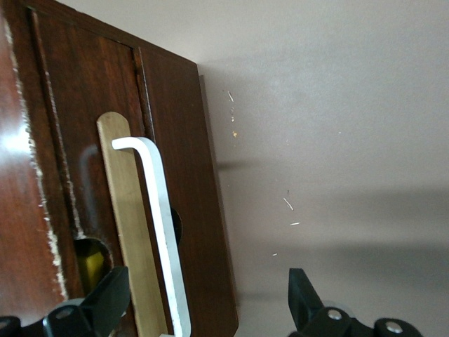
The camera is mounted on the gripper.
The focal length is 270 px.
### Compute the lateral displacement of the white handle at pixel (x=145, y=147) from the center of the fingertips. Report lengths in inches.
About 1.8 inches left.

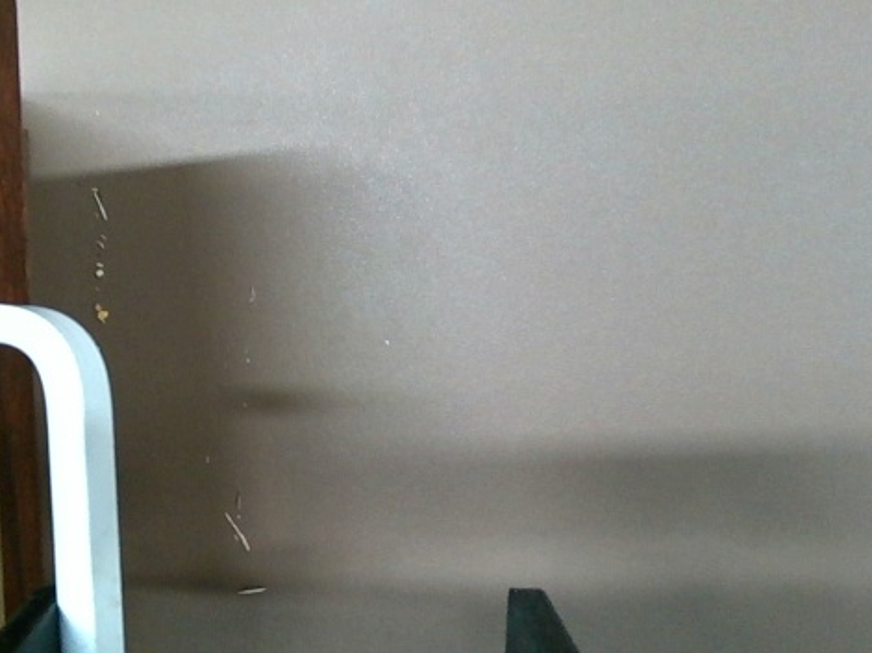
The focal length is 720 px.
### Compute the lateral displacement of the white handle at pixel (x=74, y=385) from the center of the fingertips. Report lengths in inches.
About 1.6 inches left.

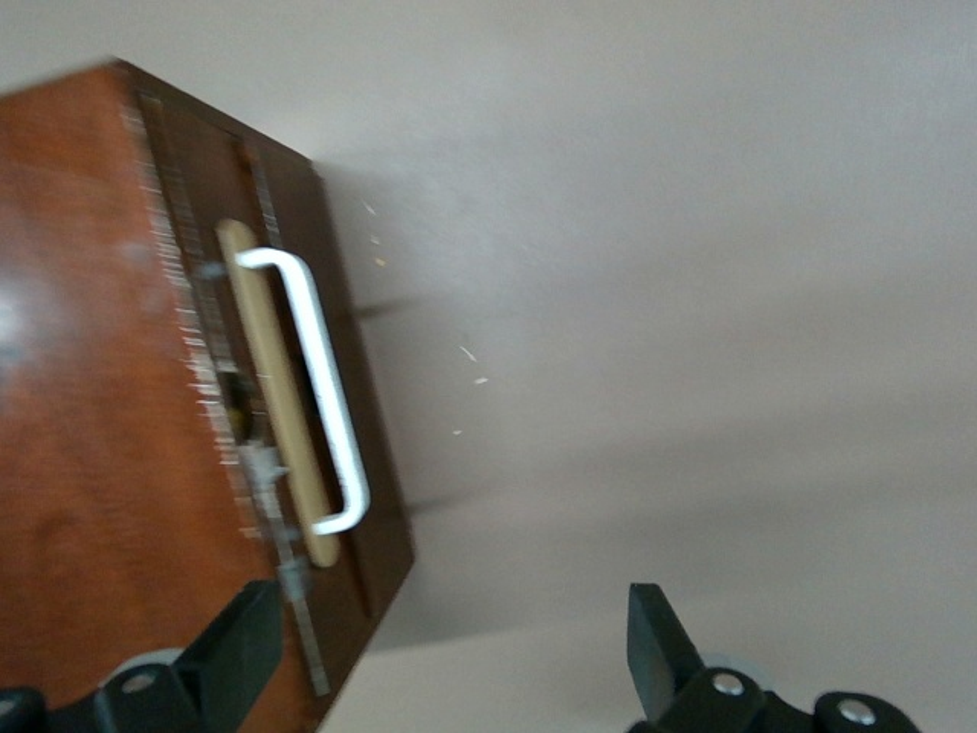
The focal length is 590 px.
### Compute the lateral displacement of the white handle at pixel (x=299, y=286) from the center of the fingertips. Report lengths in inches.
About 3.8 inches left.

